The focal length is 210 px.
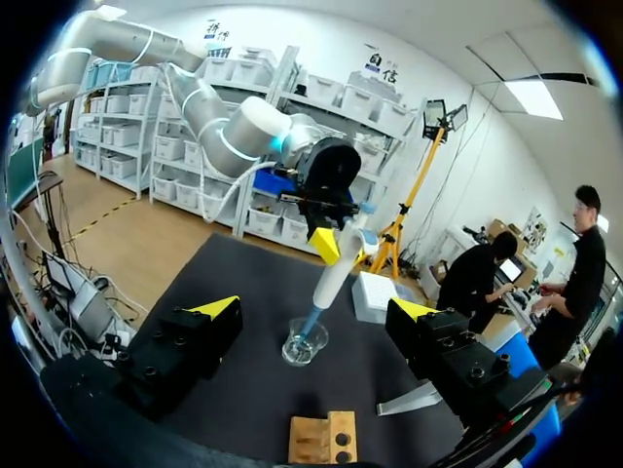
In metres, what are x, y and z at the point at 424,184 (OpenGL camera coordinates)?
(1.279, 0.511, -2.125)

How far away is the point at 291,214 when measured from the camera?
197.1 cm

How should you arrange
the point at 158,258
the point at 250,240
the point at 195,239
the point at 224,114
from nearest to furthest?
1. the point at 224,114
2. the point at 158,258
3. the point at 195,239
4. the point at 250,240

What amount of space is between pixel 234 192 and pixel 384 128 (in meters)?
1.51

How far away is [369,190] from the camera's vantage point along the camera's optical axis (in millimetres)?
2206

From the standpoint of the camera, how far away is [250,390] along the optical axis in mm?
245

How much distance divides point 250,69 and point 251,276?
1754 mm

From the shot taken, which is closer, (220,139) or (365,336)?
(220,139)

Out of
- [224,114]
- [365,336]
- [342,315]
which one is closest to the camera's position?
[224,114]

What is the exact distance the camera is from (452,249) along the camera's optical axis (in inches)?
85.24

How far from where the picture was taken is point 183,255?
54.70 inches

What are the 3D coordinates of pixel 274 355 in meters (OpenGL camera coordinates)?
(-0.077, -0.235, -0.324)

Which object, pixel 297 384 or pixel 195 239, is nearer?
pixel 297 384

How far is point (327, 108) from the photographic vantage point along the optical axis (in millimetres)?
1401

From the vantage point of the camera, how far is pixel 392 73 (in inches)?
63.82

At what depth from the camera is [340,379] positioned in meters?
0.31

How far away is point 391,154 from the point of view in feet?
6.01

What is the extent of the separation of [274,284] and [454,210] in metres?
2.62

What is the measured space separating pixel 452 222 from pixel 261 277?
2.68 meters

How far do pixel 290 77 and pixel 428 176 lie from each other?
6.019 feet

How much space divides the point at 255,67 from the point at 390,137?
143.4 centimetres

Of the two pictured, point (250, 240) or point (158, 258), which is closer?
point (158, 258)

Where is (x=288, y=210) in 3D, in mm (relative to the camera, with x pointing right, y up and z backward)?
(-265, 182, -2019)
